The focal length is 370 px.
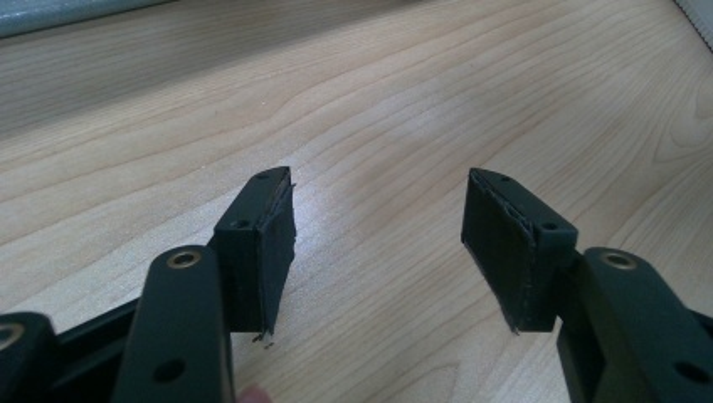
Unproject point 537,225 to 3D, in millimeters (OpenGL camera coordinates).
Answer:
(39, -5, -78)

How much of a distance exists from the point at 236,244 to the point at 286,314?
5.7cm

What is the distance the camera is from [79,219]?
0.120 metres

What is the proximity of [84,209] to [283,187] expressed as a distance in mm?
76

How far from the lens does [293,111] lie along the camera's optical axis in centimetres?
16.0

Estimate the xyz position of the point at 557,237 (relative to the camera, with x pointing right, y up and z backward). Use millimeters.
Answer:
(42, -8, -76)

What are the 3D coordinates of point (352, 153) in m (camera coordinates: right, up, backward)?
(-0.002, 0.021, -0.159)

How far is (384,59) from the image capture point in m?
0.189

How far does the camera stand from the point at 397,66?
190 mm

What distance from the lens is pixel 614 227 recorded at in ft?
0.592

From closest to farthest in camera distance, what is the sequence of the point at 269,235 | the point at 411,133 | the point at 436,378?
the point at 269,235 → the point at 436,378 → the point at 411,133

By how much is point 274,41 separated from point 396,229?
108 mm

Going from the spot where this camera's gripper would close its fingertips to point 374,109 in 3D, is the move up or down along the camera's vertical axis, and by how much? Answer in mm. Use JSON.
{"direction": "up", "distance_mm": 39}

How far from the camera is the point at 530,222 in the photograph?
0.261ft

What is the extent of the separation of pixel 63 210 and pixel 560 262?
147 mm

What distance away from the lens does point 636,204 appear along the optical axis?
0.630 feet

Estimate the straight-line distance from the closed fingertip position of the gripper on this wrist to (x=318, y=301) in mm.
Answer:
48

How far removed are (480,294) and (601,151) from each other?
12.3cm

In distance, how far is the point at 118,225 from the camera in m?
0.122

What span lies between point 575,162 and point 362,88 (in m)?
0.120

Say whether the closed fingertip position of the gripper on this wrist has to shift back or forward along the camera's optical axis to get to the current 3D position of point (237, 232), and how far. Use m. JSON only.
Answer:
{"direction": "back", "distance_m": 0.033}

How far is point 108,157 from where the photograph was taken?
131 millimetres

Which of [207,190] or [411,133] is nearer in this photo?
[207,190]

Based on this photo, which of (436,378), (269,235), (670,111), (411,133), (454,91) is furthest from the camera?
(670,111)

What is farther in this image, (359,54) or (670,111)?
(670,111)

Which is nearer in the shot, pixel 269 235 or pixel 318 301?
pixel 269 235

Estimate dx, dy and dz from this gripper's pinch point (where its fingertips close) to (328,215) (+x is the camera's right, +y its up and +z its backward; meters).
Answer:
(-0.016, -0.010, -0.036)
